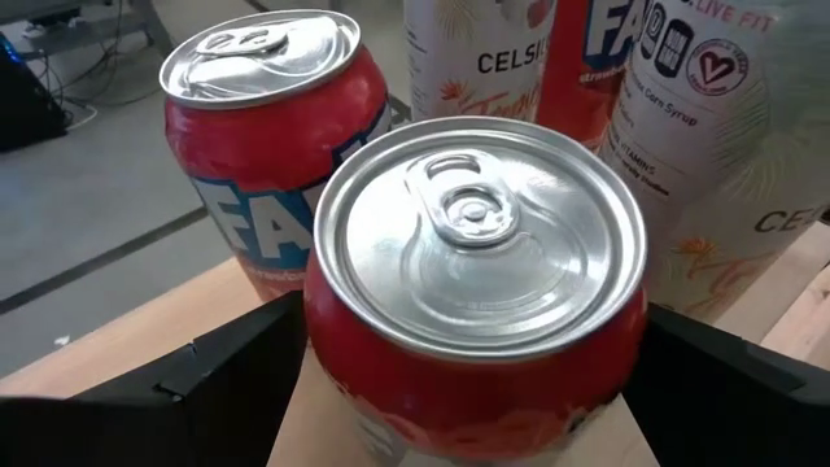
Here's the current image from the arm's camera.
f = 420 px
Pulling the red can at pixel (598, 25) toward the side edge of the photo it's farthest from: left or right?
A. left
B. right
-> A.
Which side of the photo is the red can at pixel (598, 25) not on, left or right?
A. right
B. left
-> B.
